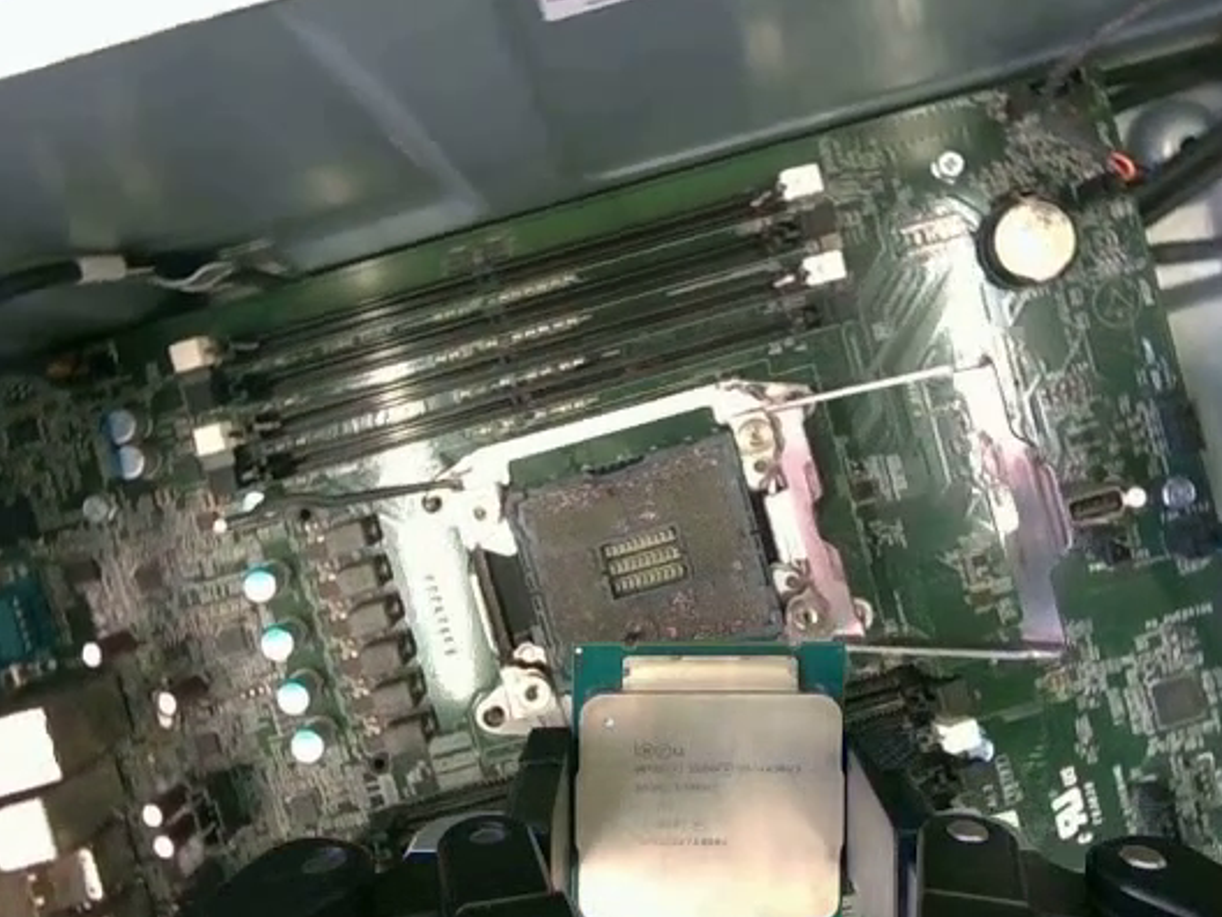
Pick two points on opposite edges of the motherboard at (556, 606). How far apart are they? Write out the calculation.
True size ~ 28.3 cm
Edges: (120, 704), (1200, 462)
Size in the image = sqrt((1200 - 120)**2 + (704 - 462)**2) = 1107 px
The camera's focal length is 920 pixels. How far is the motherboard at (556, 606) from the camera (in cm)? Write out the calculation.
Depth = focal length * true size / size in the image = 920 * 28.3 / 1107 = 23.5 cm
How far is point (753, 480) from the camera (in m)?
0.227
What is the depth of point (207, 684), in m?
0.232
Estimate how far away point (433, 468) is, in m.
0.231
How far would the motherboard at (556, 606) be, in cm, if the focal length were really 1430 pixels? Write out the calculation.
Depth = focal length * true size / size in the image = 1430 * 28.3 / 1107 = 36.6 cm
